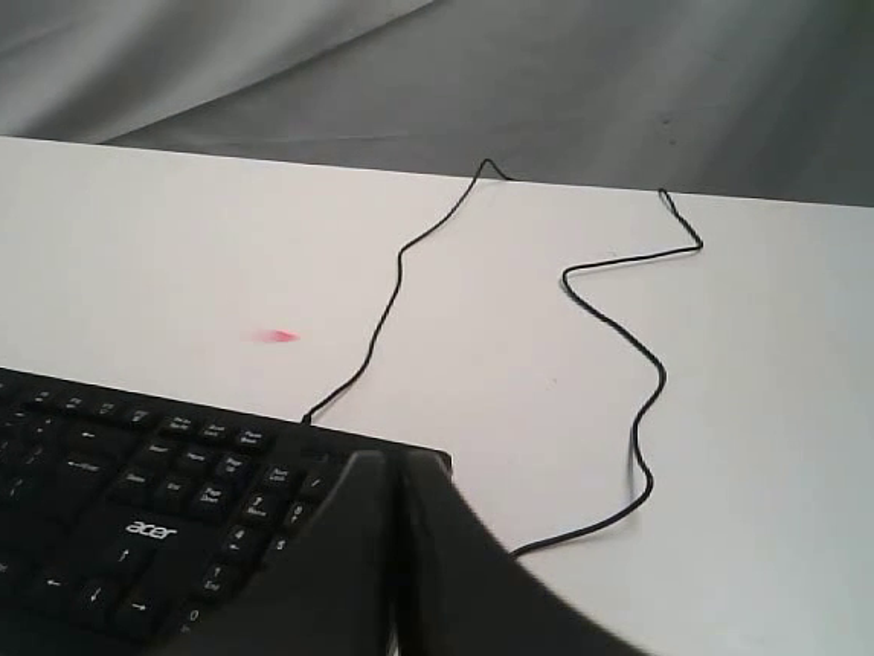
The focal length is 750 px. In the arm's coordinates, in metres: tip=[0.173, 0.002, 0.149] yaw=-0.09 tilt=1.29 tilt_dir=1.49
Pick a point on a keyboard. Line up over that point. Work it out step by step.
Keyboard: pixel (98, 495)
Going straight down, the gripper lands: below the picture
Gap right in the picture: about -0.130 m
Gap up in the picture: about 0.150 m
Picture right, in the arm's axes = (cos(yaw), sin(yaw)) = (cos(-0.09), sin(-0.09)) = (0.996, -0.090)
Picture up, in the arm's axes = (-sin(yaw), cos(yaw)) = (0.090, 0.996)
Move = gap right * picture right + gap up * picture up = -0.130 * (0.996, -0.090) + 0.150 * (0.090, 0.996) = (-0.116, 0.161) m
Goal = tip + move = (0.173, 0.002) + (-0.116, 0.161) = (0.057, 0.163) m
Length of the move = sqrt((-0.116)^2 + 0.161^2) = 0.198 m
Lined up before the move (within 0.02 m)? 0.198 >= 0.02, so no
